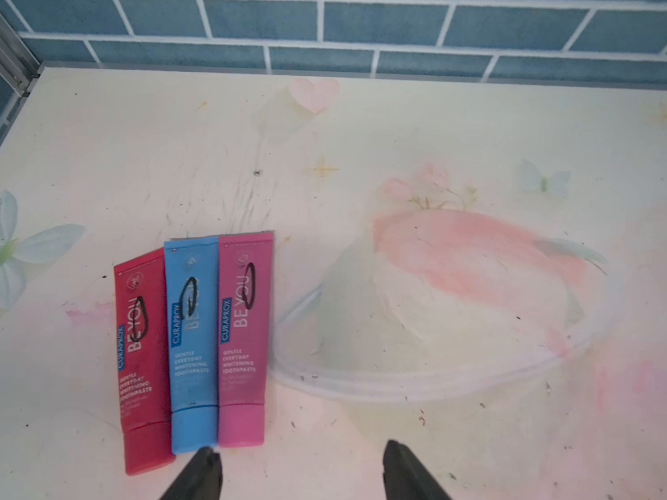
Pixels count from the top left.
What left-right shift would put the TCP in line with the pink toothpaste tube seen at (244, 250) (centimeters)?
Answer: left 5
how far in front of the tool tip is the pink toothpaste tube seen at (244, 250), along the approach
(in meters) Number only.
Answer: 0.16
